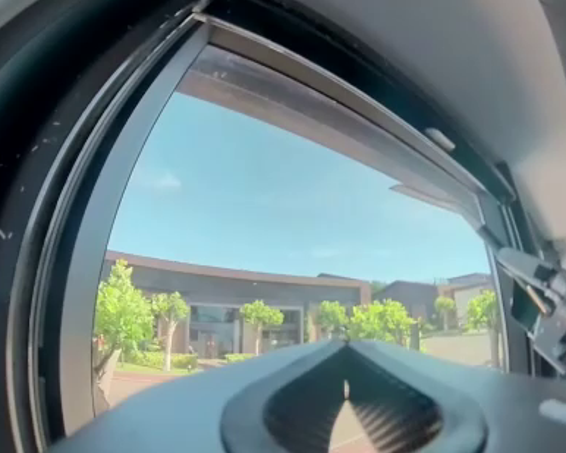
- the surface at (359, 371) range from camera: 8.2 cm
- the surface at (251, 361) range from camera: 8.3 cm
- the surface at (276, 358) range from camera: 8.5 cm
- the surface at (530, 189) range from camera: 50.6 cm
- the surface at (383, 76) range from camera: 23.1 cm
- the surface at (505, 289) range from camera: 37.9 cm
